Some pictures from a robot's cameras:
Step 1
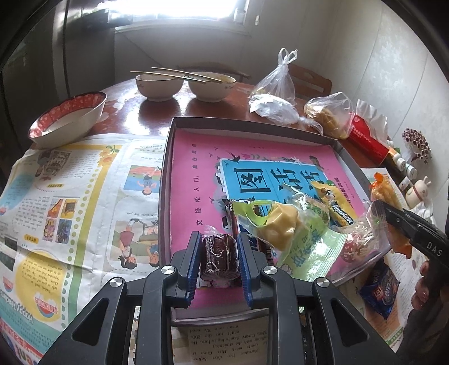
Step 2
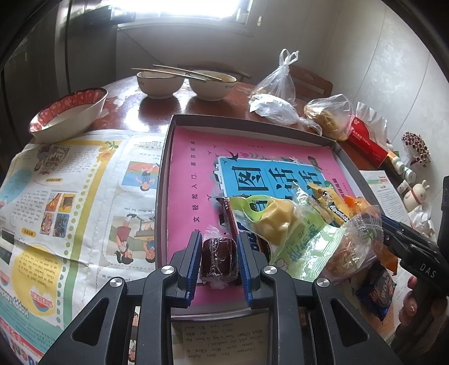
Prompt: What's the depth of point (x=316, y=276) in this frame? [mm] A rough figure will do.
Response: 97

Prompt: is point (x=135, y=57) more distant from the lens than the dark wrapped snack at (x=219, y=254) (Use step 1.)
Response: yes

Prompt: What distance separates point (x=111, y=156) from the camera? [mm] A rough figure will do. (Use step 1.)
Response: 198

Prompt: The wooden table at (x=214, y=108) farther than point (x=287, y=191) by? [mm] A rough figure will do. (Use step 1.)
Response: 149

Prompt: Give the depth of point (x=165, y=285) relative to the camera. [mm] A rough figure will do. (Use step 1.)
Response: 68

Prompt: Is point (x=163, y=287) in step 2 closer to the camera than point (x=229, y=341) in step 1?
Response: yes

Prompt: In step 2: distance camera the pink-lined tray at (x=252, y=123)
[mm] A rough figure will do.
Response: 244

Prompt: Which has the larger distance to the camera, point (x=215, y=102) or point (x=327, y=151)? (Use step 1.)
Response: point (x=215, y=102)

